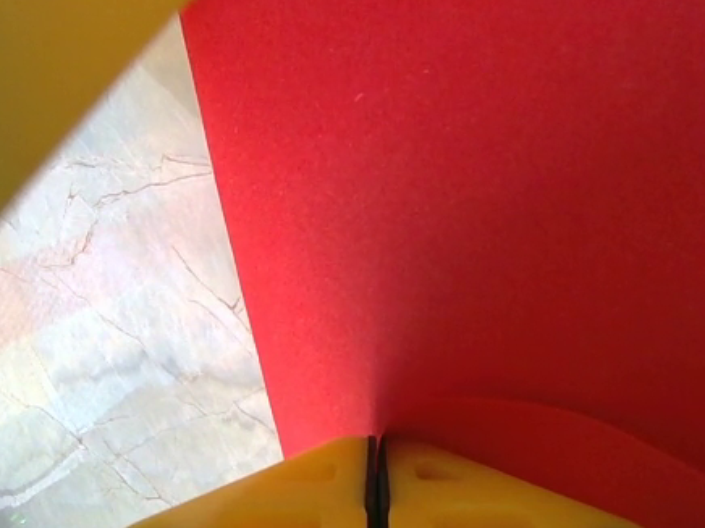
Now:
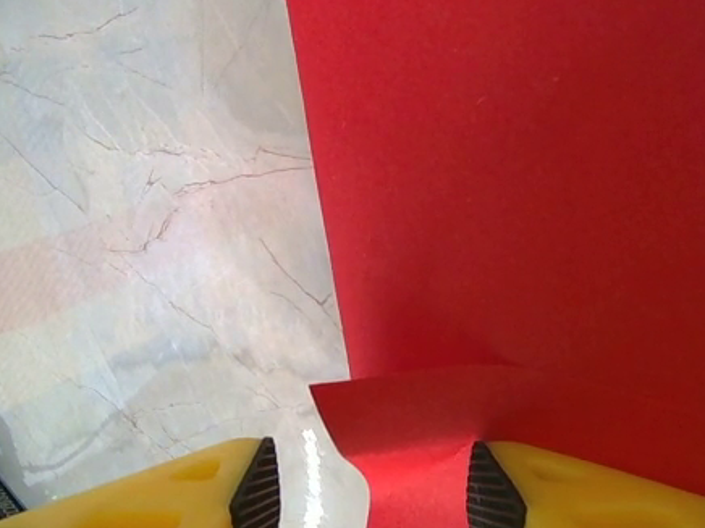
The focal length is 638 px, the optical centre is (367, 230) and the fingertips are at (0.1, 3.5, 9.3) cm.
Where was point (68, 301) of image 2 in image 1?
[10, 320]
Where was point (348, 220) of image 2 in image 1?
[247, 224]
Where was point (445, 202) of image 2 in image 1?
[332, 202]
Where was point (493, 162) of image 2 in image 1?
[374, 158]
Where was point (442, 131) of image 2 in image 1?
[325, 130]
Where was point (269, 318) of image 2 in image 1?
[188, 326]
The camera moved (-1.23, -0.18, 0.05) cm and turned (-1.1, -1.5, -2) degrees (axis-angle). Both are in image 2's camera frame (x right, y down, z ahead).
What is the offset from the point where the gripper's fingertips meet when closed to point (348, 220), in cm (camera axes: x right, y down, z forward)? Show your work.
Same point in image 1: (247, 224)
Lens distortion: small
Without the rotation = (247, 224) rotated by (1.1, 1.5, 2) degrees = (265, 208)
Shift in x = 265 − 348 = -83 px
Pixels from centre = 265 − 367 = -102 px
Depth = (focal length × move right − pixels from centre × move ahead) ÷ shift = (638 × (-1.23) − (-102) × 0.05) ÷ (-83) = (-784.74 − (-5.1)) ÷ (-83) = -779.64 ÷ (-83) = 9.4 cm
Right of the camera = (x − centre x) × depth ÷ focal length = (348 − 367) × 9.4 ÷ 638 = -0.3 cm
Down from the camera = (y − centre y) × depth ÷ focal length = (220 − 230) × 9.4 ÷ 638 = -0.1 cm
Offset = (right, down, depth) − fingertips = (-0.3, -0.1, 9.4) − (0.1, 3.5, 9.3) = (-0.4, -3.6, 0.1) cm
Between the fingers? no
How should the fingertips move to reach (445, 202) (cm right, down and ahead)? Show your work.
Same point in image 1: (332, 202)
Lens distortion: small
Without the rotation = (332, 202) rotated by (1.1, 1.5, 2) degrees = (350, 189)
Shift in x = 350 − 445 = -95 px
Pixels from centre = 350 − 367 = -17 px
Depth = (focal length × move right − pixels from centre × move ahead) ÷ shift = (638 × (-1.23) − (-17) × 0.05) ÷ (-95) = (-784.74 − (-0.85)) ÷ (-95) = -783.89 ÷ (-95) = 8.3 cm
Right of the camera = (x − centre x) × depth ÷ focal length = (445 − 367) × 8.3 ÷ 638 = 1.0 cm
Down from the camera = (y − centre y) × depth ÷ focal length = (202 − 230) × 8.3 ÷ 638 = -0.4 cm
Offset = (right, down, depth) − fingertips = (1.0, -0.4, 8.3) − (0.1, 3.5, 9.3) = (0.9, -3.9, -1.0) cm
Between the fingers? no
